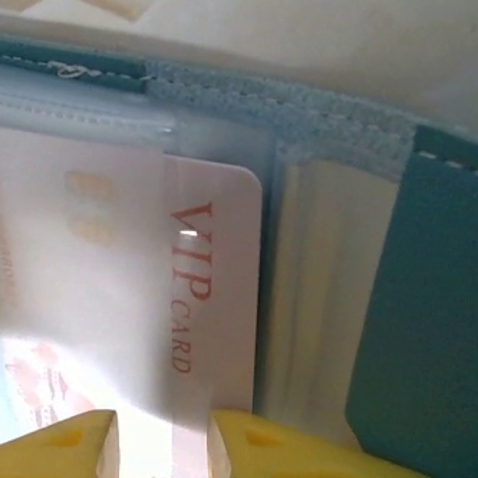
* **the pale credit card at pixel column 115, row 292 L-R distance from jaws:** 0.3 inches to the left
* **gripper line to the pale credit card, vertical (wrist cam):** 0.9 inches up
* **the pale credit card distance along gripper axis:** 0.4 inches
